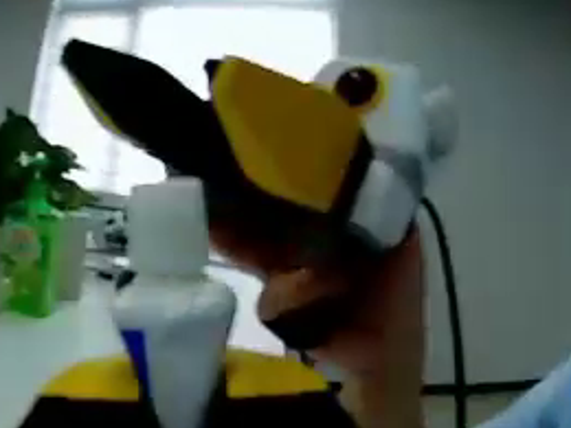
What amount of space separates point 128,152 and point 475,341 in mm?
2238

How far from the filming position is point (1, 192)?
74.9 cm

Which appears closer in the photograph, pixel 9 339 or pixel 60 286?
pixel 9 339

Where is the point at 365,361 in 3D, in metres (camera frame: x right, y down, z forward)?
(0.040, 0.070, 0.210)

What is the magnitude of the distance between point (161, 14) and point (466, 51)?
5.856 feet

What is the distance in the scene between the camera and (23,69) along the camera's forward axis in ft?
7.781

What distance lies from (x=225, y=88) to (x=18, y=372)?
502mm

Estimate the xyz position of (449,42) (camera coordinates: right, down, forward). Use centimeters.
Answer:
(96.3, -91.2, 235.5)

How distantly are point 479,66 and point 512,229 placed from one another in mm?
910

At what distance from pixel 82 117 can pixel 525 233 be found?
263.9 cm

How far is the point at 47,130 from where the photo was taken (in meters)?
2.420

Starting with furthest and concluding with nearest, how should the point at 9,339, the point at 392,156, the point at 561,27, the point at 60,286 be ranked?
1. the point at 561,27
2. the point at 60,286
3. the point at 9,339
4. the point at 392,156

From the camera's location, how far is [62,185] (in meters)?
0.820

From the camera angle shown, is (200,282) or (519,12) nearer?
(200,282)

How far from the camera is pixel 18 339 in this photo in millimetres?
541

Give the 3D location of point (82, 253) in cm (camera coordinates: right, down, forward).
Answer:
(-38.1, 8.3, 81.1)

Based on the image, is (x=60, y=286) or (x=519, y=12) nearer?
(x=60, y=286)

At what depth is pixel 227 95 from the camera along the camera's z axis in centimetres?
9.8

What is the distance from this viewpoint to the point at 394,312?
20.3 centimetres

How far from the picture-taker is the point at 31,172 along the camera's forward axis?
666 millimetres

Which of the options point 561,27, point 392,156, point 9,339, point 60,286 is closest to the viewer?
point 392,156

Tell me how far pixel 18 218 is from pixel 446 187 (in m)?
2.165

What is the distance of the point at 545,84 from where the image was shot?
2339 mm
